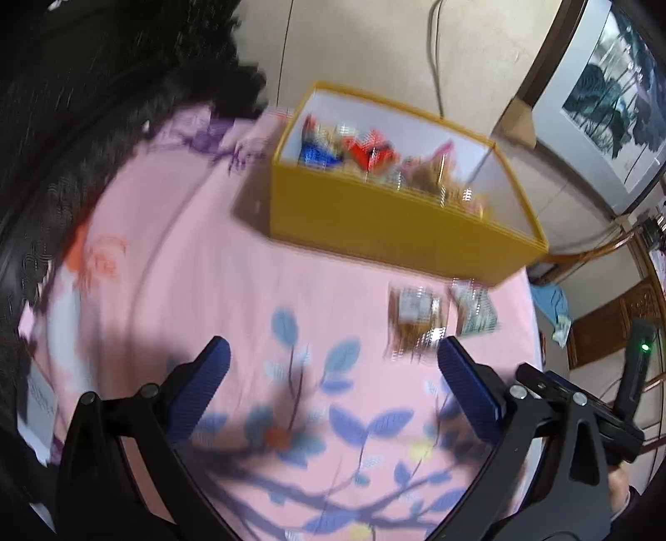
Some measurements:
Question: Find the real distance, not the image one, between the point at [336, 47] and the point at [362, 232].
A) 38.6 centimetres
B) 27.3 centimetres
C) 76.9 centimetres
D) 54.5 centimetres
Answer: A

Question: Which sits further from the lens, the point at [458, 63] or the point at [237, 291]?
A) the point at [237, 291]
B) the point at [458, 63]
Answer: B

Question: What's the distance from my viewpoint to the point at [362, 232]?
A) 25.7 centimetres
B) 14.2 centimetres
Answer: A

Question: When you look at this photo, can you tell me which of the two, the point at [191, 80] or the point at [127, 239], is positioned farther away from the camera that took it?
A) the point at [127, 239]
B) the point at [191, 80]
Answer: B

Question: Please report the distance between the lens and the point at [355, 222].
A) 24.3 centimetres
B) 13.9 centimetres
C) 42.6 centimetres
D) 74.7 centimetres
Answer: A

